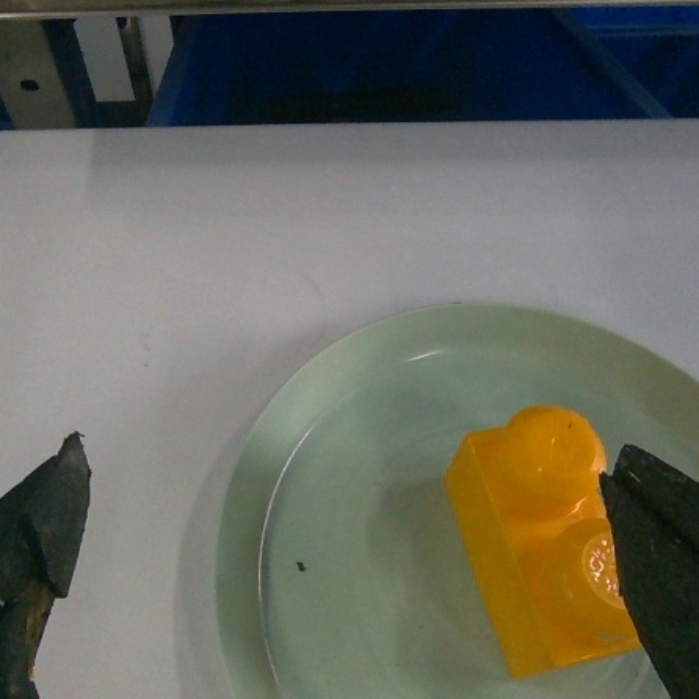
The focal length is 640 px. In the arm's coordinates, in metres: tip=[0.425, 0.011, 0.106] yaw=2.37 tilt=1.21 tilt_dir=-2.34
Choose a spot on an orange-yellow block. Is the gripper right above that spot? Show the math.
Orange-yellow block: pixel (541, 543)
Going straight down, the gripper lands at: (336, 657)
Gap right in the picture ≈ 0.051 m
Gap up in the picture ≈ 0.015 m
Picture right, in the arm's axes = (cos(yaw), sin(yaw)) = (cos(2.37), sin(2.37)) = (-0.717, 0.697)
Picture up, in the arm's axes = (-sin(yaw), cos(yaw)) = (-0.697, -0.717)
Move = gap right × picture right + gap up × picture up = 0.051 × (-0.717, 0.697) + 0.015 × (-0.697, -0.717) = (-0.047, 0.025) m
Target = tip + move = (0.425, 0.011) + (-0.047, 0.025) = (0.378, 0.036) m
Length of the move = √((-0.047)² + 0.025²) = 0.053 m
Lined up (within 0.02 m)? 0.053 ≥ 0.02, so no
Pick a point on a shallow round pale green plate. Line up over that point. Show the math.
Shallow round pale green plate: pixel (353, 464)
Going straight down, the gripper lands at: (336, 657)
Gap right in the picture ≈ 0.010 m
Gap up in the picture ≈ 0.060 m
Picture right, in the arm's axes = (cos(yaw), sin(yaw)) = (cos(2.37), sin(2.37)) = (-0.717, 0.697)
Picture up, in the arm's axes = (-sin(yaw), cos(yaw)) = (-0.697, -0.717)
Move = gap right × picture right + gap up × picture up = 0.010 × (-0.717, 0.697) + 0.060 × (-0.697, -0.717) = (-0.049, -0.036) m
Target = tip + move = (0.425, 0.011) + (-0.049, -0.036) = (0.376, -0.025) m
Length of the move = √((-0.049)² + (-0.036)²) = 0.061 m
Lined up before the move (within 0.02 m)? 0.061 ≥ 0.02, so no
